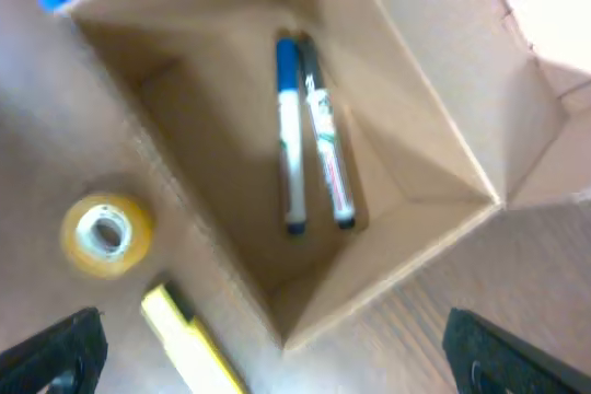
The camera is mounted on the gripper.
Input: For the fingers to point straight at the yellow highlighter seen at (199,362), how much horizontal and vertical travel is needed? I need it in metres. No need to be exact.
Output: 0.06 meters to the left and 0.15 meters down, then it's aligned.
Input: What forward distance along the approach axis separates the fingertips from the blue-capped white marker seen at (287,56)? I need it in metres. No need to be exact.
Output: That'd be 0.21 meters.
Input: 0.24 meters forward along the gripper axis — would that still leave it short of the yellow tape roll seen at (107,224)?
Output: Nope.
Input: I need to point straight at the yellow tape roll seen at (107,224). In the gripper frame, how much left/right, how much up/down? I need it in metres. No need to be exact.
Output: Aligning the claw with the yellow tape roll seen at (107,224) in the gripper's own frame takes 0.13 meters to the left and 0.06 meters down.
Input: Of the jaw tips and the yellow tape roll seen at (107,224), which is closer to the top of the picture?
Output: The yellow tape roll seen at (107,224) is closer to the top edge than the jaw tips.
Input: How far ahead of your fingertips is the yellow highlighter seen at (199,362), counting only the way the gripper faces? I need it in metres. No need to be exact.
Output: Approx. 0.11 meters.
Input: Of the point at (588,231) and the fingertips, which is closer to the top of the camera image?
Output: The point at (588,231) is nearer the top of the camera image than the fingertips.
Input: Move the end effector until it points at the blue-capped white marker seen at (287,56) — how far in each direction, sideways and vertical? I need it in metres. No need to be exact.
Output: Go 0.01 meters to the right and 0.06 meters up.
